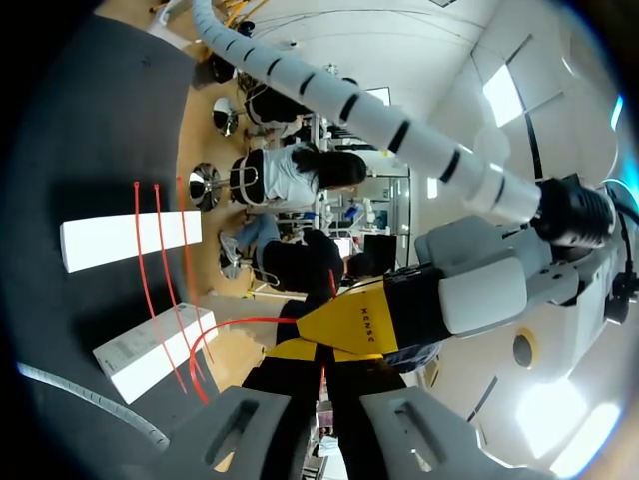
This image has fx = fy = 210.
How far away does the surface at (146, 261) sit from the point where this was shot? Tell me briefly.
Close to 31.6 cm.

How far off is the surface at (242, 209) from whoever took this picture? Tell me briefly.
Around 193.7 cm.

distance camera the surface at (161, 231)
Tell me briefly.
The camera is 26.5 cm from the surface at (161, 231).

